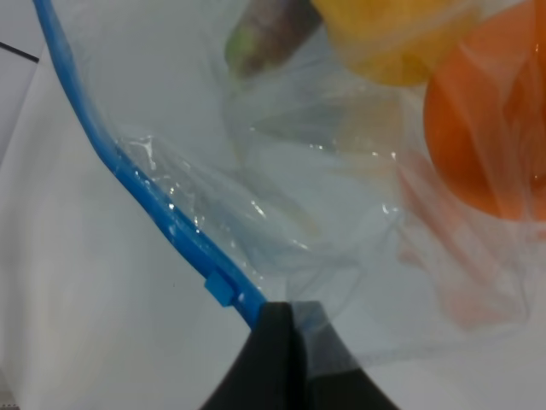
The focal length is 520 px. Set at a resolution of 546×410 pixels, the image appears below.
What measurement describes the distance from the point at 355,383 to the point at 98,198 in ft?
1.425

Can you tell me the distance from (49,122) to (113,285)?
26.2 cm

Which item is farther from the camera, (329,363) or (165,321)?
(165,321)

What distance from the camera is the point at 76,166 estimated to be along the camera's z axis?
1.727ft

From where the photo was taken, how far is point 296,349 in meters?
0.097

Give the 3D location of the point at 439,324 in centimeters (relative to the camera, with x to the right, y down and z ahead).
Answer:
(7.2, 5.1, 22.7)

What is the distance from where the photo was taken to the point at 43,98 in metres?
0.628

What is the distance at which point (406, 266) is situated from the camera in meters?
0.239

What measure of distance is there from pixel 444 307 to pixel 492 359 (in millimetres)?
27

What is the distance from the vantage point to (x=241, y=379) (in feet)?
0.278

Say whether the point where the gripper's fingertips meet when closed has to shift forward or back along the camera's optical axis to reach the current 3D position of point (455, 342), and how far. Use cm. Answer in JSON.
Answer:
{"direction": "forward", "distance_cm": 10.3}

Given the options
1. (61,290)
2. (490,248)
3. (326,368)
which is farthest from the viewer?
(61,290)

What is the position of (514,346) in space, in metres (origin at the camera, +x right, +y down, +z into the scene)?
(0.095, 0.056, 0.209)

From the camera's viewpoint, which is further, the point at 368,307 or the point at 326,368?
the point at 368,307

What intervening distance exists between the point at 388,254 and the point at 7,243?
513mm

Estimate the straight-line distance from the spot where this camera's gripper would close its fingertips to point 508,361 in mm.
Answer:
131

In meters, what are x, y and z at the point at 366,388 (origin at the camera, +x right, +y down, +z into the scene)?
(0.014, 0.029, 0.082)

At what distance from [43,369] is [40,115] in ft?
0.988

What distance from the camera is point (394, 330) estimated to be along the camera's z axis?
240 millimetres

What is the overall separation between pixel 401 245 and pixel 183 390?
0.186m

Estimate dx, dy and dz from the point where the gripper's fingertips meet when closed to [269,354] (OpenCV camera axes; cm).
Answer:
(-0.4, -0.4, -2.8)

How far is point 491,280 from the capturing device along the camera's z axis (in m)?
0.213

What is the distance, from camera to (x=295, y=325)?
0.339ft

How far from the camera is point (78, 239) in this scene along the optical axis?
48.8cm

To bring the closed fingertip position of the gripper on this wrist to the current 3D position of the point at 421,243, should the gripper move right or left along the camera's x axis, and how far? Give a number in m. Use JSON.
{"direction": "right", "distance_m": 0.063}

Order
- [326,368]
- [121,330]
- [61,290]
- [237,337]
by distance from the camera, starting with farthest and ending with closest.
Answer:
[61,290] > [121,330] > [237,337] > [326,368]

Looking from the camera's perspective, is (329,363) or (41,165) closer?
(329,363)
